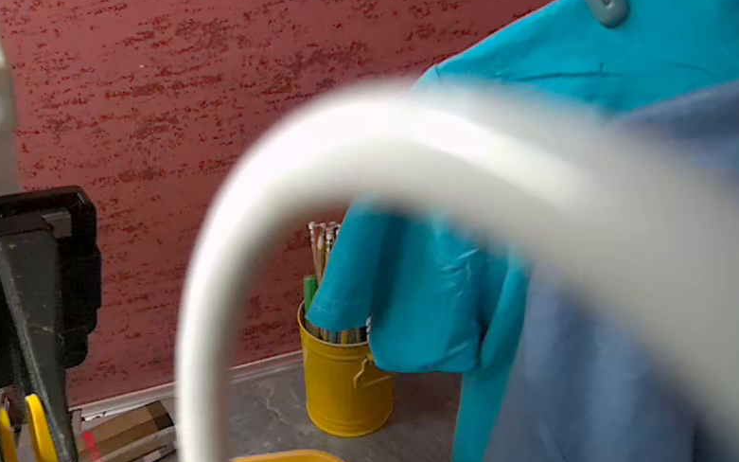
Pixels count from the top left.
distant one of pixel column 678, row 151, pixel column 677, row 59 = pixel column 677, row 59
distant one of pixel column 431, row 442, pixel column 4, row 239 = pixel column 431, row 442
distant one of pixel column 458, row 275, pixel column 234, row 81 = pixel column 234, row 81
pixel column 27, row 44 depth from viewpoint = 0.557 m
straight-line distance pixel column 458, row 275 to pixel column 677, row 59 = 0.139 m
